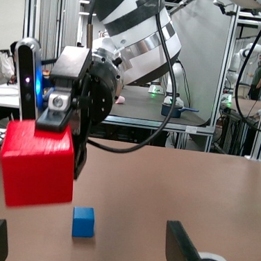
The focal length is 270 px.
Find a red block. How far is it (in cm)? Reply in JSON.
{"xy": [37, 162], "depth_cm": 25.0}
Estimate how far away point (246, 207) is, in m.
0.840
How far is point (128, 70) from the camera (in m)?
0.425
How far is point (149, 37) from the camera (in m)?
0.403
